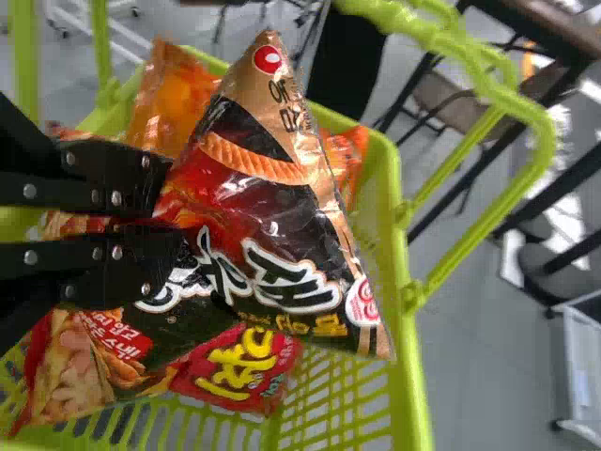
As the crow flies, the surface at column 256, row 25 to the surface at column 583, row 274 is 7.5 feet.
Checking the surface at column 489, row 318 against the surface at column 256, row 25, the one with less depth is the surface at column 489, row 318.
The distance from the camera to the surface at column 499, row 420 is 4.2 feet.
As far as I can tell, the surface at column 496, row 358 is 4.7 feet from the camera.
Out of the surface at column 566, row 342 and the surface at column 537, row 226, closest to the camera is the surface at column 566, row 342.
